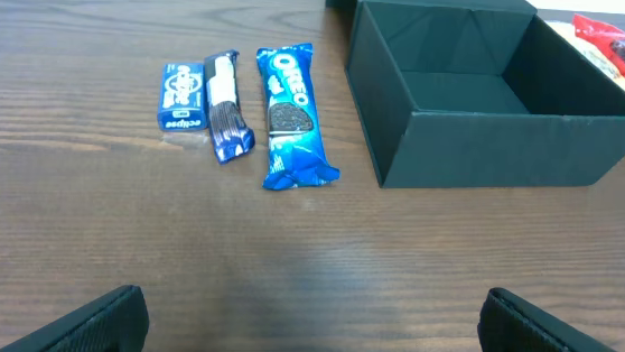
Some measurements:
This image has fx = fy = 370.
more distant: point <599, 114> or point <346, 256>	point <599, 114>
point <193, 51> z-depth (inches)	16.1
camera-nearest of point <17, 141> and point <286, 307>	point <286, 307>
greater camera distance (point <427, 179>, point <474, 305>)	point <427, 179>
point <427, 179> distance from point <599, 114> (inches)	6.5
